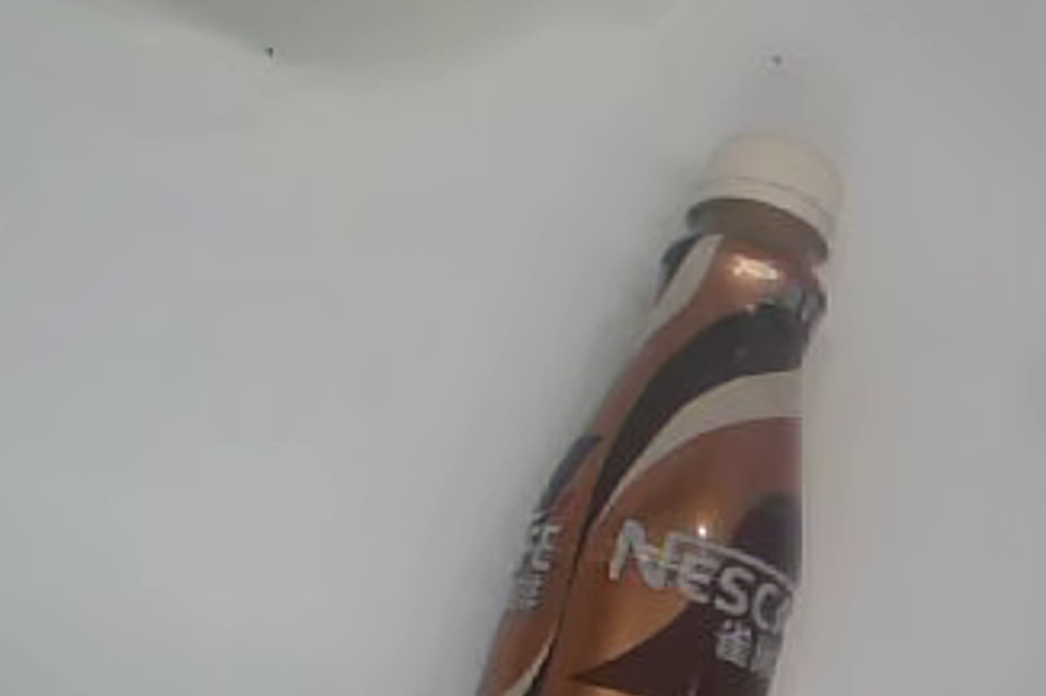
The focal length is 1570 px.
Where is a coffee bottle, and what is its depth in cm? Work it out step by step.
Pixel: (659, 617)
Edges: (553, 479), (800, 549)
Size in the image = sqrt((800 - 553)**2 + (549 - 479)**2) = 257 px
Physical size ~ 5.2 cm
Distance from the camera = focal length * physical size / size in the image = 1570 * 5.2 / 257 = 31.8 cm
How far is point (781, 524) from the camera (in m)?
0.319
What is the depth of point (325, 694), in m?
0.342
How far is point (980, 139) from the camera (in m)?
0.392
